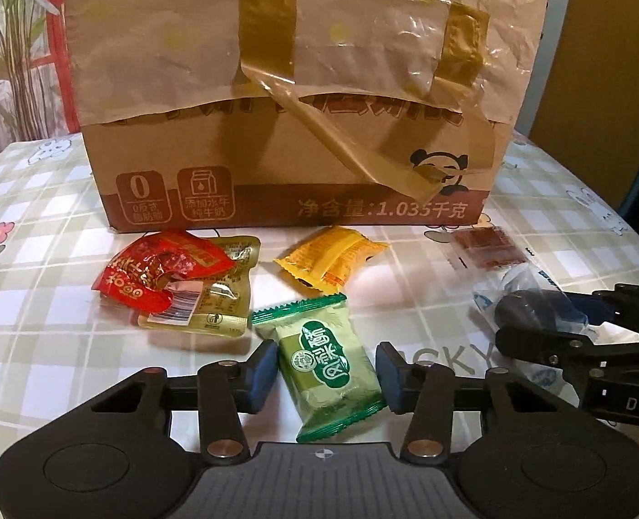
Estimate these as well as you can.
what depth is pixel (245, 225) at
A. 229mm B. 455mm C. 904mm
A.

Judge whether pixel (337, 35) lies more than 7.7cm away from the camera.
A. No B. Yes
B.

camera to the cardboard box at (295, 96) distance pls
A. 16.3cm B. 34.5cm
A.

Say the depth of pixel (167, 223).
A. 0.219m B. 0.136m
A.

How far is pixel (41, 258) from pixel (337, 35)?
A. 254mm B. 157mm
A.

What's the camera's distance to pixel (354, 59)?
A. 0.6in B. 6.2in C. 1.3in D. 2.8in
B.

